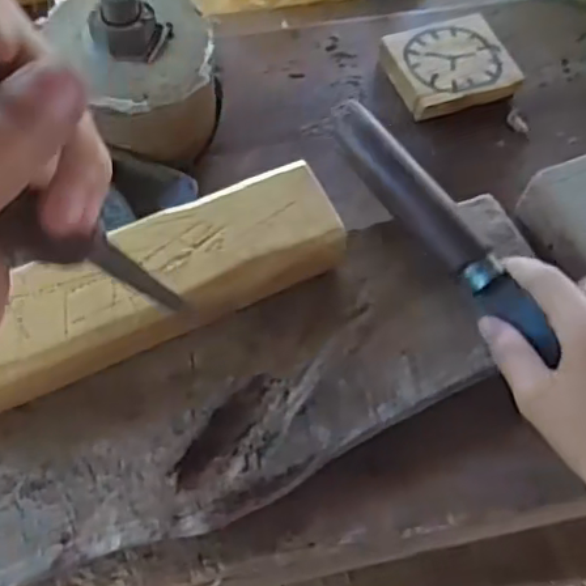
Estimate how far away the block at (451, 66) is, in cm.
48.8
